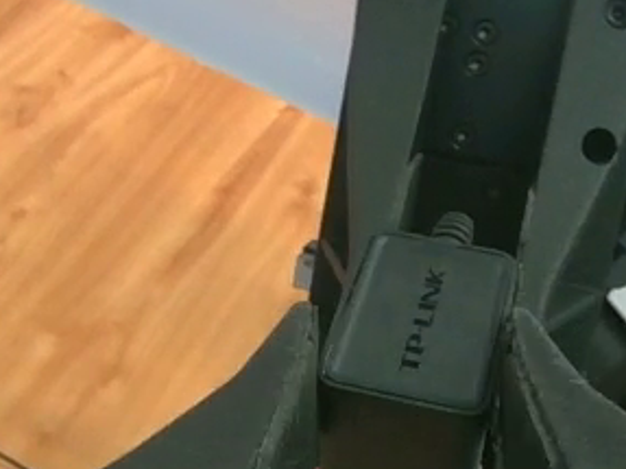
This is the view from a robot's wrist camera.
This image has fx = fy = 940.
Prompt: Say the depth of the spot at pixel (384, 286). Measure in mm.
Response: Roughly 147 mm.

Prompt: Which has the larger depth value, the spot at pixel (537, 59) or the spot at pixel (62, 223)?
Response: The spot at pixel (62, 223).

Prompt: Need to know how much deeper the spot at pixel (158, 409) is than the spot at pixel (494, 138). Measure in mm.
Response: Roughly 380 mm.

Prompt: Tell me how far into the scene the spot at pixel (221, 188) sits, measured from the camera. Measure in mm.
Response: Roughly 769 mm.

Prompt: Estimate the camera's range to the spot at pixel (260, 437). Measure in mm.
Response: Roughly 93 mm.

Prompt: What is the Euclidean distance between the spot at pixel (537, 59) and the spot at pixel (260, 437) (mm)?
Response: Roughly 155 mm.

